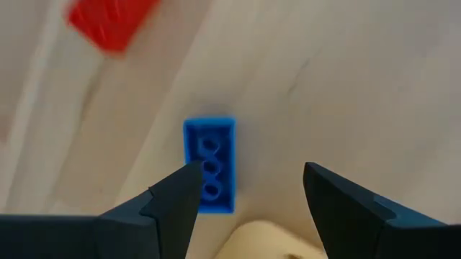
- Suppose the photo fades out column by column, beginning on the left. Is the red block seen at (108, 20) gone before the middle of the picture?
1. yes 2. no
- 1
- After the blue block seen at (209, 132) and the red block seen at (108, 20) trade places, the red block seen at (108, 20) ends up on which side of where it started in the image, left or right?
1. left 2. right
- 2
